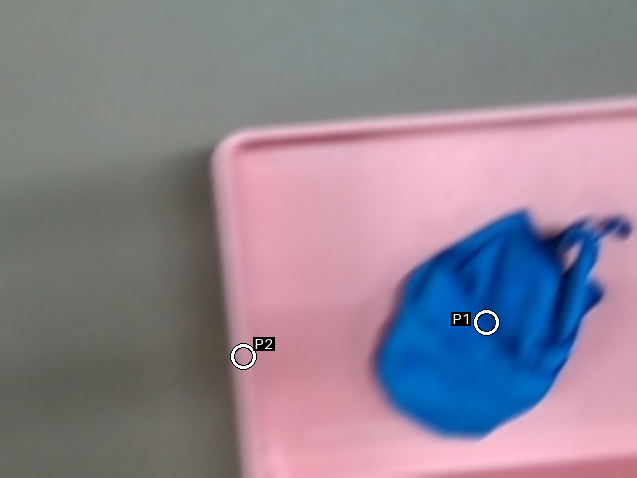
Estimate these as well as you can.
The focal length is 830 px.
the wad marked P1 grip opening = 97 millimeters.
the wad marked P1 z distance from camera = 484 millimeters.
